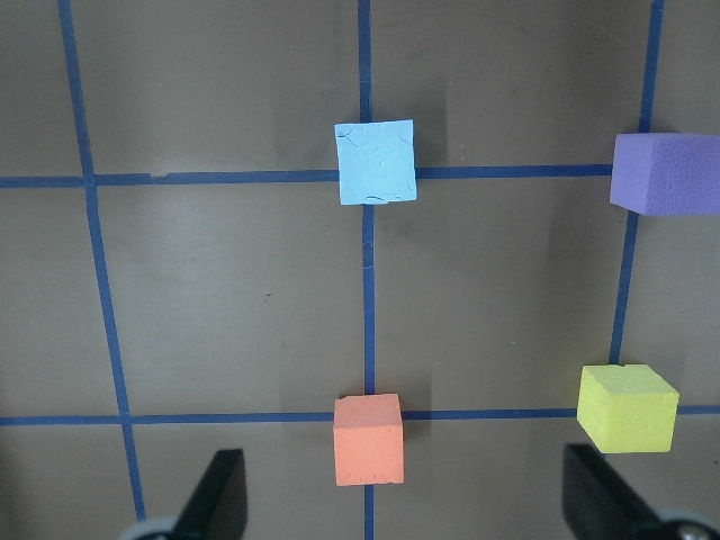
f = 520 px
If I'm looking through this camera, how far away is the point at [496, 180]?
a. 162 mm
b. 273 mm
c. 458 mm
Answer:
c
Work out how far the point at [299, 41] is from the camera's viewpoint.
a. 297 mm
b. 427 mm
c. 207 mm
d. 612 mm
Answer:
b
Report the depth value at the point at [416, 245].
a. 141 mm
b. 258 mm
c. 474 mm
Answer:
c
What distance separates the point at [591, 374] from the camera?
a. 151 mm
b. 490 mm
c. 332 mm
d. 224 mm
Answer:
b
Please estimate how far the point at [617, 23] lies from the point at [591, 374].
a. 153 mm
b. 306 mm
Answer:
b
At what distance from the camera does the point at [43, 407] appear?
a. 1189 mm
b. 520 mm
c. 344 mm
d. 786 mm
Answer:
b
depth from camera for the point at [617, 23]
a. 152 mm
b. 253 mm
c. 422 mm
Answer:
c
